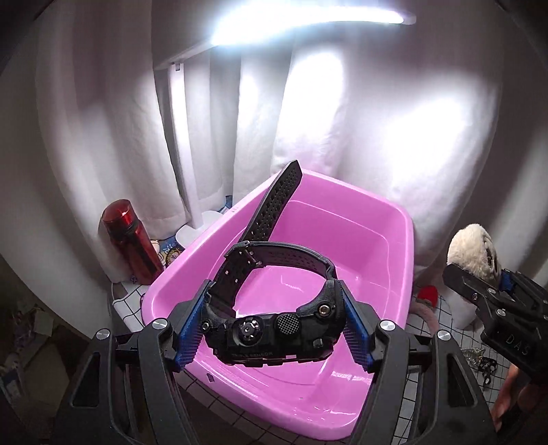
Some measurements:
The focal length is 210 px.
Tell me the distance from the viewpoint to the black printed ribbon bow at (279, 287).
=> Not in the image.
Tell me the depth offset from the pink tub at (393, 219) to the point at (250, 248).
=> -21.4cm.
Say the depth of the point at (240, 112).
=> 37.1cm.
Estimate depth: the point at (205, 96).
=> 34.5cm.
